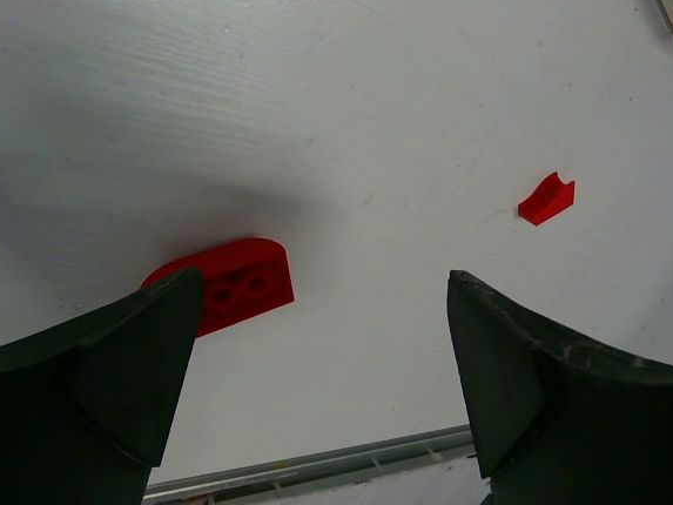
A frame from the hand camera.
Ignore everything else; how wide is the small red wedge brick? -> Approximately 0.023 meters.
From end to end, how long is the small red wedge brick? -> Approximately 0.034 meters.
